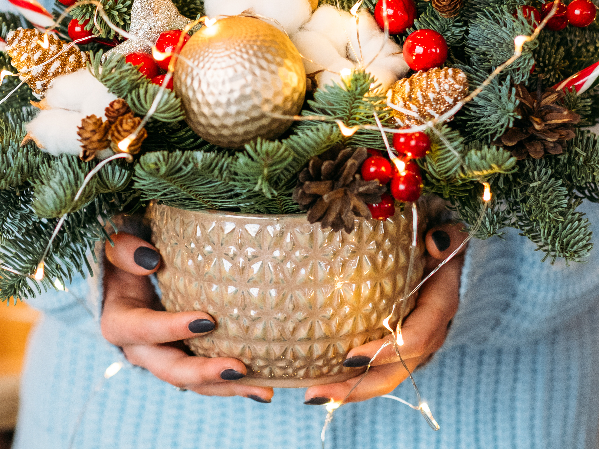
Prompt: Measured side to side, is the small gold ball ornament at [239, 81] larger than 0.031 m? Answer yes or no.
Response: Yes.

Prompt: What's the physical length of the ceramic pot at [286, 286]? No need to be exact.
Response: 0.14 m end to end.

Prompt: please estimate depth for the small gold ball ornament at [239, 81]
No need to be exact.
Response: Roughly 0.64 m.

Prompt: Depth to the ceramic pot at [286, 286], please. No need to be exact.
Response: Estimated at 0.68 m.

